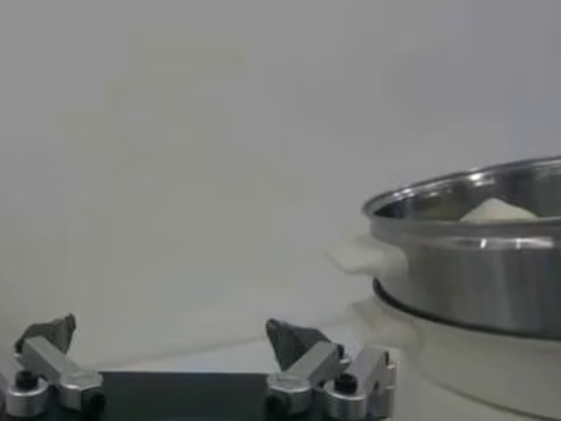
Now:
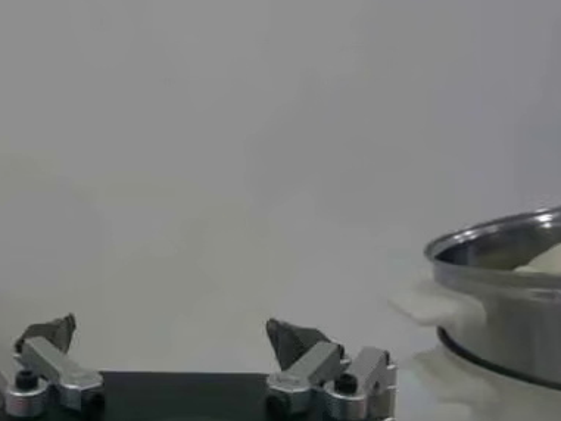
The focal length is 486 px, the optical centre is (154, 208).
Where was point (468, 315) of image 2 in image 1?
[392, 264]
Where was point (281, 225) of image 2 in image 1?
[242, 186]
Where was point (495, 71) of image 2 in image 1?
[450, 34]
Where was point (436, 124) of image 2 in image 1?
[392, 86]
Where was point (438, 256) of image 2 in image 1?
[376, 212]
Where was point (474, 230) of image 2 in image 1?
[413, 188]
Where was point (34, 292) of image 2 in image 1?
[1, 252]
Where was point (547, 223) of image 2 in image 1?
[478, 181]
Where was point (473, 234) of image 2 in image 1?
[411, 192]
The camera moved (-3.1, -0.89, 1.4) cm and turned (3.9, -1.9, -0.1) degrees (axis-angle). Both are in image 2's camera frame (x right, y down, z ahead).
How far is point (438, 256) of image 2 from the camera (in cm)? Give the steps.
In image 1: (376, 212)
Lens distortion: small
With the camera's turn undone = (376, 212) rotated by (-3.9, 1.9, 0.1) degrees = (396, 246)
Parallax in x = 396 - 438 = -42 px
Pixels from centre = 396 - 154 = 242 px
Depth = (focal length * move right - pixels from centre * move ahead) / parallax = (486 * (-3.1) - 242 * 1.4) / (-42) = (-1506.6 - 338.8) / (-42) = -1845.4 / (-42) = 43.9 cm
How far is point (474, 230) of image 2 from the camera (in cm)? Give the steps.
In image 1: (413, 188)
Lens distortion: small
With the camera's turn undone = (413, 188) rotated by (-3.9, 1.9, 0.1) degrees = (434, 222)
Parallax in x = 434 - 474 = -40 px
Pixels from centre = 434 - 154 = 280 px
Depth = (focal length * move right - pixels from centre * move ahead) / parallax = (486 * (-3.1) - 280 * 1.4) / (-40) = (-1506.6 - 392) / (-40) = -1898.6 / (-40) = 47.5 cm
